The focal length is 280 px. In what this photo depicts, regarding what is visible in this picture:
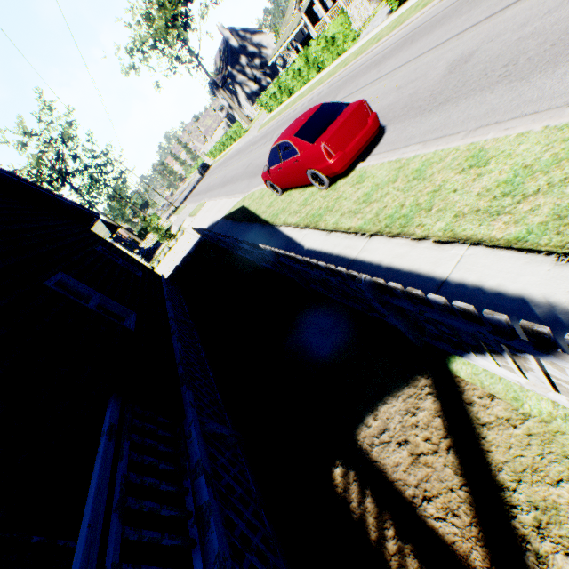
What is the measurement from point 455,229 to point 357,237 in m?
1.78

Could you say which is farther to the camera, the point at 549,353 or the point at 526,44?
the point at 526,44

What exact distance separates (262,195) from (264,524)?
1126cm

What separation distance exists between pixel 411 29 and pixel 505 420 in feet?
48.5

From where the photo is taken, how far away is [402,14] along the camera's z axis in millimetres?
13523

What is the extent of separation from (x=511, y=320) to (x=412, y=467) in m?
1.67

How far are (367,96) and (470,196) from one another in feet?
27.6

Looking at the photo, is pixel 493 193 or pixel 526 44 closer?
pixel 493 193

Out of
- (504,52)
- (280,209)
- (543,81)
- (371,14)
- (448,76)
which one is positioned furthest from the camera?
(371,14)

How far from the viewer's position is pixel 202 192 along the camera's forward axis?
35.1m

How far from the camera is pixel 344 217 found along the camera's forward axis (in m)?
6.11

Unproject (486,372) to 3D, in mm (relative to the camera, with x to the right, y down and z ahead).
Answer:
(1851, 801, 2604)

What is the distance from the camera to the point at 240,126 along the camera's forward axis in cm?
4050

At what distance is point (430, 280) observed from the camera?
361 centimetres

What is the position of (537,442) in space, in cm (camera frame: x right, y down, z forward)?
(194, 121, 218)

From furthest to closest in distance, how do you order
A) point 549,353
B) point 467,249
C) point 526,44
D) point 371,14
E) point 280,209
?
point 371,14 → point 280,209 → point 526,44 → point 467,249 → point 549,353

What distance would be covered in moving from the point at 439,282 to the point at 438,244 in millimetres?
644

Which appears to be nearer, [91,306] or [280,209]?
[91,306]

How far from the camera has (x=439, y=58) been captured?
7695 mm

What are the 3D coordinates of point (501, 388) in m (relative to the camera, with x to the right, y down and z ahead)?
(1.90, 0.91, 2.49)

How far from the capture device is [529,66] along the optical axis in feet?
15.9

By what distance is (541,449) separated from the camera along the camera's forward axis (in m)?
2.14

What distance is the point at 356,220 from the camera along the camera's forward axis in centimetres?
571
